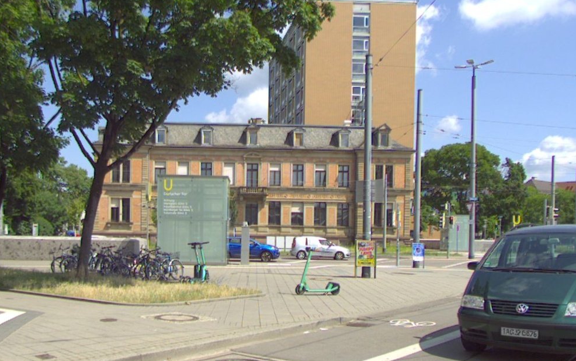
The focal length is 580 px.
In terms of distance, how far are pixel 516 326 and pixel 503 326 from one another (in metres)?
0.30

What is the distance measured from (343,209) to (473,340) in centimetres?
5965

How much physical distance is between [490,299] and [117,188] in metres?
57.6

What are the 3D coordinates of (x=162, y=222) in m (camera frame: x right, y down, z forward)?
(-5.97, 1.91, 27.21)

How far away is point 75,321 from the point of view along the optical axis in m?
8.25

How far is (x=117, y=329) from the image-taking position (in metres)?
7.92

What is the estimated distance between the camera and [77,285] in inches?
512

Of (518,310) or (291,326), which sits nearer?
(518,310)

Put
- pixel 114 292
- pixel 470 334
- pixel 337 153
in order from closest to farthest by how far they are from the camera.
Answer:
pixel 470 334 → pixel 114 292 → pixel 337 153

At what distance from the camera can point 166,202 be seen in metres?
27.2

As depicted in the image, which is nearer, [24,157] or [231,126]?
[24,157]

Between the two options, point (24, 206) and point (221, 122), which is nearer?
point (24, 206)

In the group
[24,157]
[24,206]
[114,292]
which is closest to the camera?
[114,292]

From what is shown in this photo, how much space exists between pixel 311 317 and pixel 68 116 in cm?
759

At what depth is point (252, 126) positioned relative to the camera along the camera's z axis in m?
66.3

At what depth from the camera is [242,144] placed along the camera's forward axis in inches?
2582

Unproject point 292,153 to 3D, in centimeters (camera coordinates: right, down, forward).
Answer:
(33, -284, 6681)

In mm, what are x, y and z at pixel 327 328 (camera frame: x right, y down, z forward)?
(646, 2391, 9861)

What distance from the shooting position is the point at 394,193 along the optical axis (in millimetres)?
67770

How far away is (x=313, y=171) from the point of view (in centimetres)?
6718

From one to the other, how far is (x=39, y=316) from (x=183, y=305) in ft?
11.0

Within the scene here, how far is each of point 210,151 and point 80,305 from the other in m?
55.0

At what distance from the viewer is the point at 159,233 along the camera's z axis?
2714 cm
